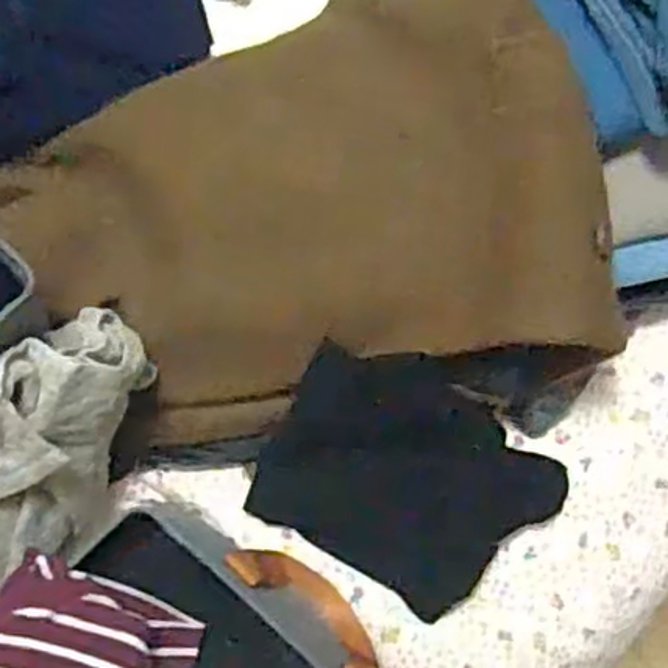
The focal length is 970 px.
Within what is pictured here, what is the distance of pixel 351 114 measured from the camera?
0.776m

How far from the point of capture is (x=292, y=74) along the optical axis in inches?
30.64

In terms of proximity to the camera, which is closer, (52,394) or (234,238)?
(52,394)

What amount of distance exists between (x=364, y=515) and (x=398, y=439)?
7.2cm

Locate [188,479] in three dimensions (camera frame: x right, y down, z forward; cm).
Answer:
(-12.3, 12.5, 82.7)

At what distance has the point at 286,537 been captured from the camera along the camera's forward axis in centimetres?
81.8

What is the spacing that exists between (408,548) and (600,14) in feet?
1.464

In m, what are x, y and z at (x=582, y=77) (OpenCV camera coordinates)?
(0.186, -0.190, 0.724)

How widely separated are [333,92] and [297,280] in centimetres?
15.1

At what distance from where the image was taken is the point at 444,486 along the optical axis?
0.808 metres

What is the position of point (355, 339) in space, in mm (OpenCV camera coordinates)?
(19, 6, 793)

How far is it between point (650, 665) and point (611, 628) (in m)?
0.701

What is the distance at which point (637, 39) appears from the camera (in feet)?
2.294

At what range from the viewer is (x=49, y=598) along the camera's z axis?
24.26 inches

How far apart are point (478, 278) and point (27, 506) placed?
0.384 m

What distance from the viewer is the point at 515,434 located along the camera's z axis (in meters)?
0.816

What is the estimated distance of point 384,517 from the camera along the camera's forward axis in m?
0.810

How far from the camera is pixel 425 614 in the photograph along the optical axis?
2.671ft

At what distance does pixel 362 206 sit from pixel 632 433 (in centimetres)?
30.7

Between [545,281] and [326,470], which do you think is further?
[326,470]
